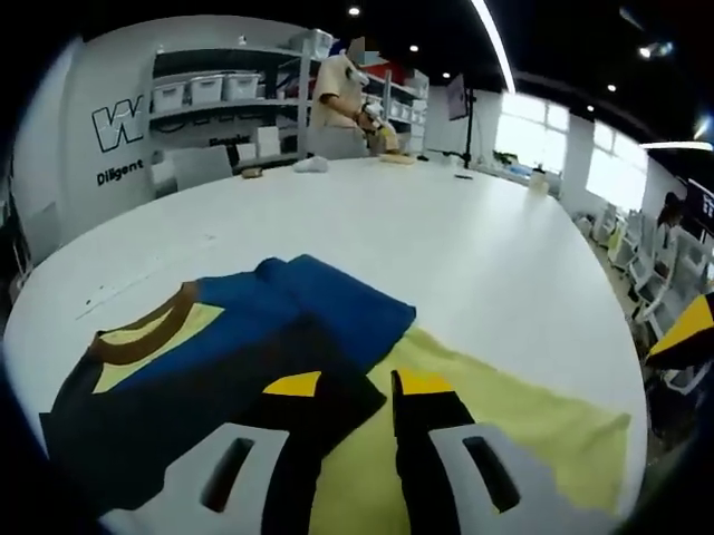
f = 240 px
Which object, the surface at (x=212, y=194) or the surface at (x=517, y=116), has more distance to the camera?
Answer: the surface at (x=517, y=116)
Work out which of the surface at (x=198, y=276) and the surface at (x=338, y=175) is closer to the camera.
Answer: the surface at (x=198, y=276)
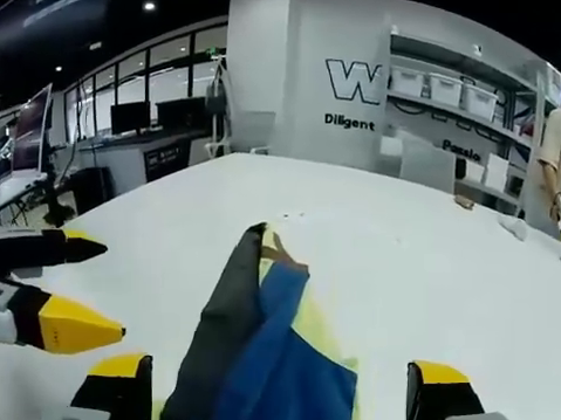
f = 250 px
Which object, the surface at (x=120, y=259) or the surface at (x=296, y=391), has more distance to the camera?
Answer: the surface at (x=120, y=259)
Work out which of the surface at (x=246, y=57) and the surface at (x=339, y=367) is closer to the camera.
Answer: the surface at (x=339, y=367)
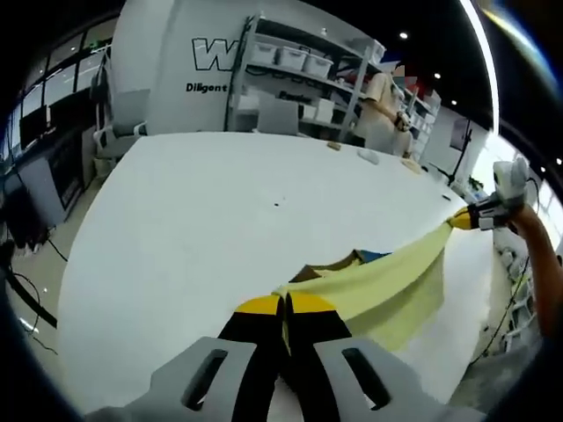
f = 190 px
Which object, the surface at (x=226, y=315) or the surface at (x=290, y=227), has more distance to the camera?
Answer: the surface at (x=290, y=227)
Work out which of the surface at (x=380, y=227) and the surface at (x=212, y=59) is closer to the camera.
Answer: the surface at (x=380, y=227)
